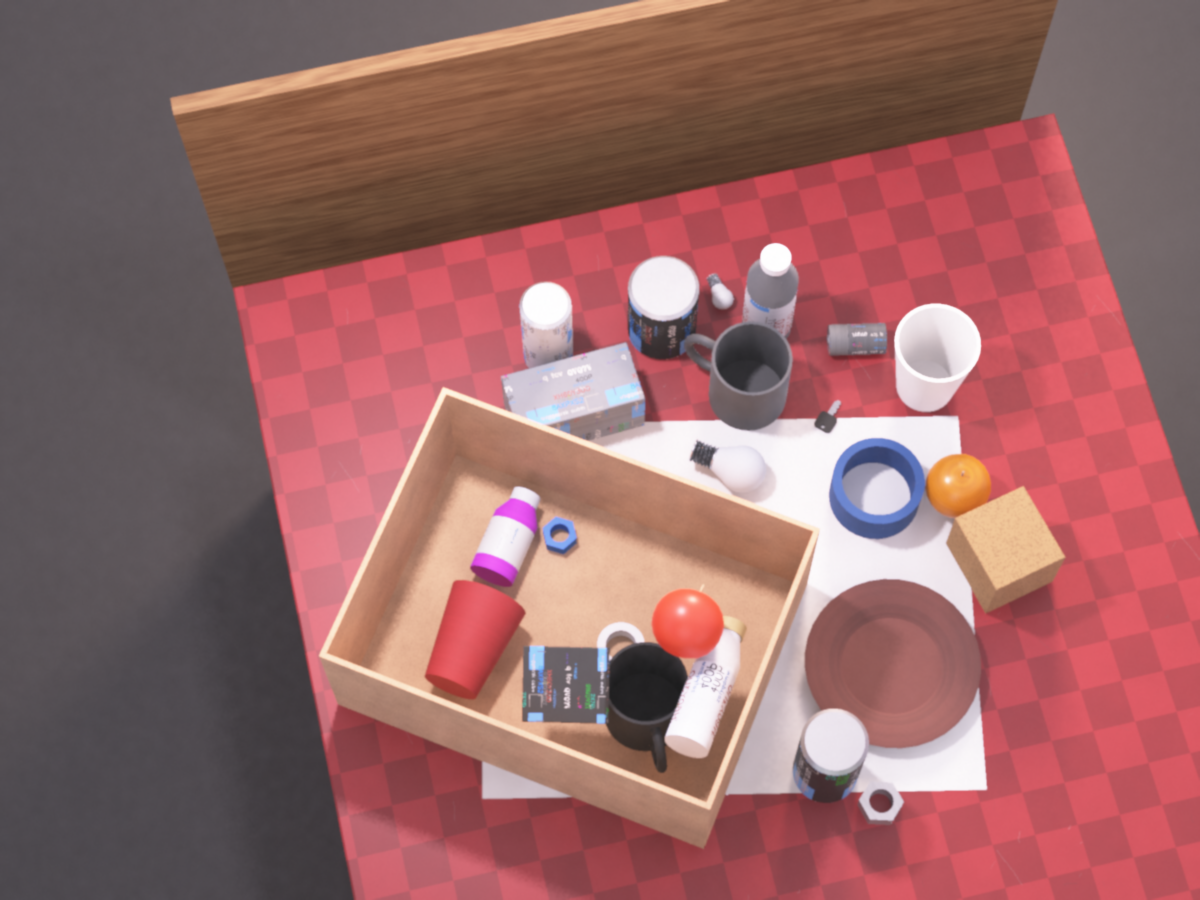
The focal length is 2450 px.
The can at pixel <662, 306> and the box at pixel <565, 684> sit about 0.42 metres from each other.
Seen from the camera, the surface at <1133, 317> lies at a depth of 3.52 metres.
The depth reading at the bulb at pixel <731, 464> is 2.55 metres.
